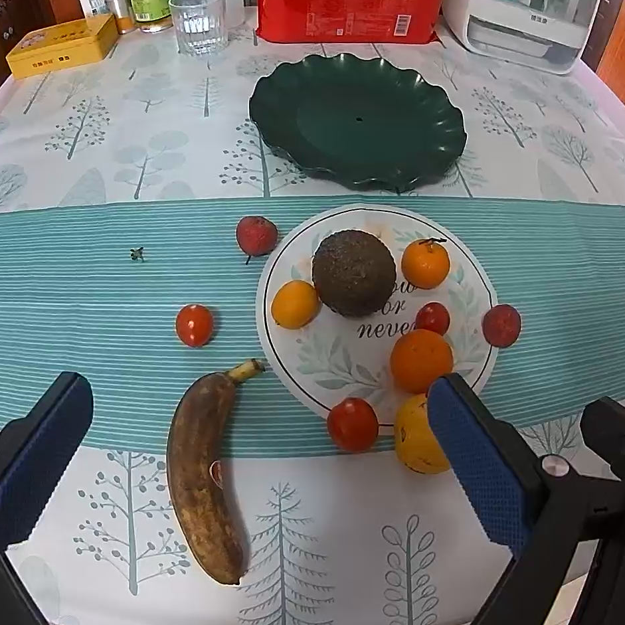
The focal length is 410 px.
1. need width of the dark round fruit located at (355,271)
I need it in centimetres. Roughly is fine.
6 cm
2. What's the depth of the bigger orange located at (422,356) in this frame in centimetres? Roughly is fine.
25 cm
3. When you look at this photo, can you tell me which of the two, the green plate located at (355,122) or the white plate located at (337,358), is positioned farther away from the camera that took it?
The green plate
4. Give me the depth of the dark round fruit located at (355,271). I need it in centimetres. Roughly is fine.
27 cm
